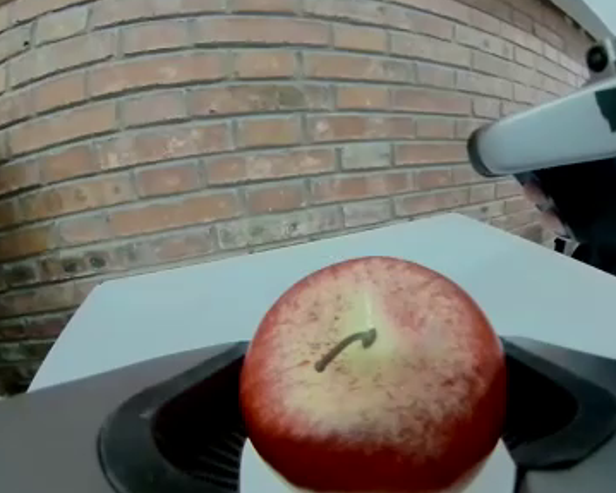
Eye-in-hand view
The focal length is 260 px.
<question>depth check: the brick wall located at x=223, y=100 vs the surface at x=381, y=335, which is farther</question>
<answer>The brick wall located at x=223, y=100.</answer>
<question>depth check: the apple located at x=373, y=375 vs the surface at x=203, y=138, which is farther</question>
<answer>The surface at x=203, y=138.</answer>
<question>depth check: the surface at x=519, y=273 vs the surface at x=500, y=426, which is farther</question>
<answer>The surface at x=519, y=273.</answer>
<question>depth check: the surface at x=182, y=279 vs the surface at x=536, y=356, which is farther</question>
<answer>The surface at x=182, y=279.</answer>
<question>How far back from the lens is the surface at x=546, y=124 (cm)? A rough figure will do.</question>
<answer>Approximately 6cm.</answer>
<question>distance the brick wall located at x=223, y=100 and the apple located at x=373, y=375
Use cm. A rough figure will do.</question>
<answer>Approximately 44cm.</answer>
